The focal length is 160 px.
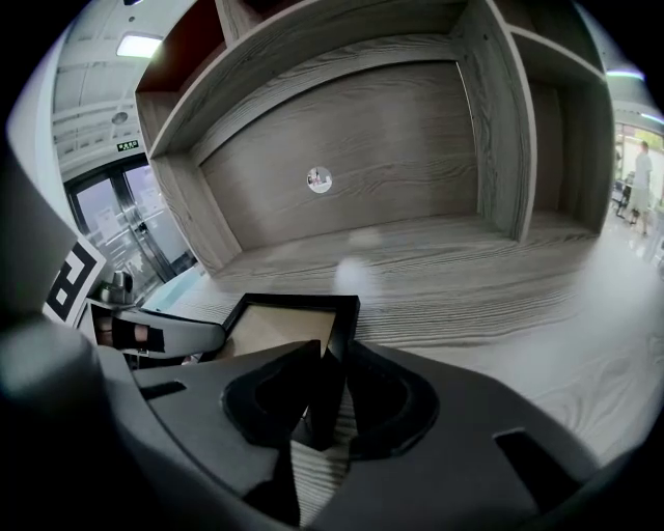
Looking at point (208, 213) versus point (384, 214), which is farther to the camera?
point (208, 213)

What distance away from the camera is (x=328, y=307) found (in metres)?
0.131

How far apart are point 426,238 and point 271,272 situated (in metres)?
0.261

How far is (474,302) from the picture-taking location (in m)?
0.110

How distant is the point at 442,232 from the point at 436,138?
16.3 centimetres

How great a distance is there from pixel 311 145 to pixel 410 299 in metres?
0.299

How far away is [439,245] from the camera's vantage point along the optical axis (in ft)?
0.631

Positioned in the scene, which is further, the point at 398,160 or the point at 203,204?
the point at 203,204

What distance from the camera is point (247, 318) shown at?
0.150 m

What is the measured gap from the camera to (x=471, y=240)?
17.9 cm

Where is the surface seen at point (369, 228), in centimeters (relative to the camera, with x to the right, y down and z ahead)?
(6.5, -7.0, 30.0)

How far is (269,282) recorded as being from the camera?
9.33 inches

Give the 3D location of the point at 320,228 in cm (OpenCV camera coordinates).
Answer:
(-3.7, -8.0, 34.5)

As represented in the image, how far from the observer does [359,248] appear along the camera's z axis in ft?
0.808

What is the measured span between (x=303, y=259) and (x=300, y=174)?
173 mm

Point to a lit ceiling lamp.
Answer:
(140, 45)

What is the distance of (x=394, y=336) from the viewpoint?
0.114 meters

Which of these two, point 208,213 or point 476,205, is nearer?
point 476,205
